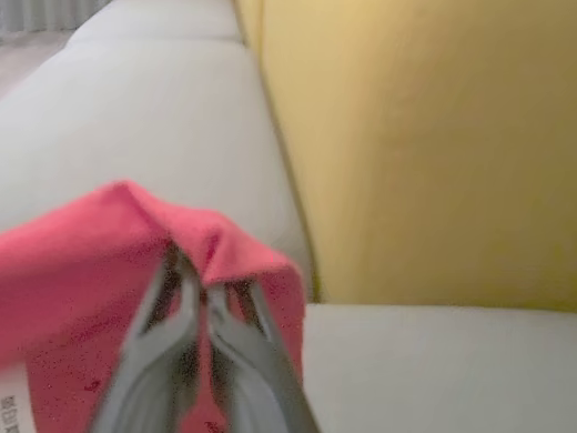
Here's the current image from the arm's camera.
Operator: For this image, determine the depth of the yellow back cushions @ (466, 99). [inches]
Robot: 19.7
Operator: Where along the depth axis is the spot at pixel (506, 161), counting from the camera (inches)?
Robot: 20.8
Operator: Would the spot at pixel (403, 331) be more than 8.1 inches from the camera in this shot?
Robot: yes
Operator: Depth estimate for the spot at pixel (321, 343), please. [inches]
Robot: 17.4
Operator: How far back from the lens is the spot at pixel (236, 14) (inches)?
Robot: 84.3
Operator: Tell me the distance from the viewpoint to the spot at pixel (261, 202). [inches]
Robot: 28.1
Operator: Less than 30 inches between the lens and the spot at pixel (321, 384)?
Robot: yes
